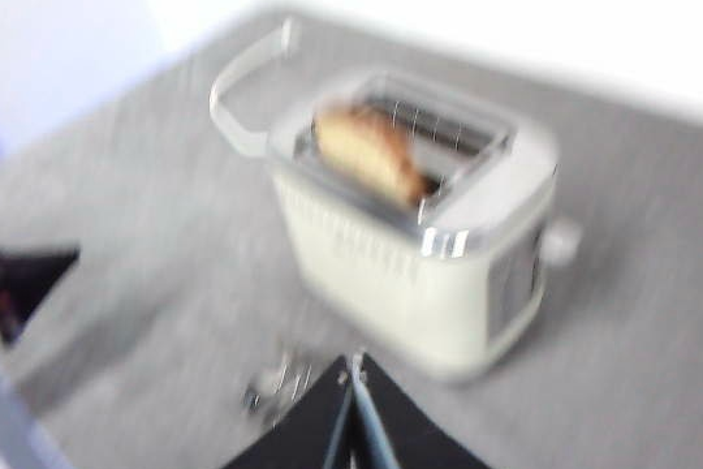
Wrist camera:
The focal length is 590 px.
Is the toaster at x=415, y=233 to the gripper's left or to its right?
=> Right
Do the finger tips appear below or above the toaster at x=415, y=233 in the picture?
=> Below
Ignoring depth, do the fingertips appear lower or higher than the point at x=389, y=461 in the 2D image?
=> Higher
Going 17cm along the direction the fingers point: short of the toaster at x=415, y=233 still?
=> Yes
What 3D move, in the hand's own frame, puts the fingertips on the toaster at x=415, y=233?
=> Right by 4.6cm, down by 7.0cm, forward by 30.6cm
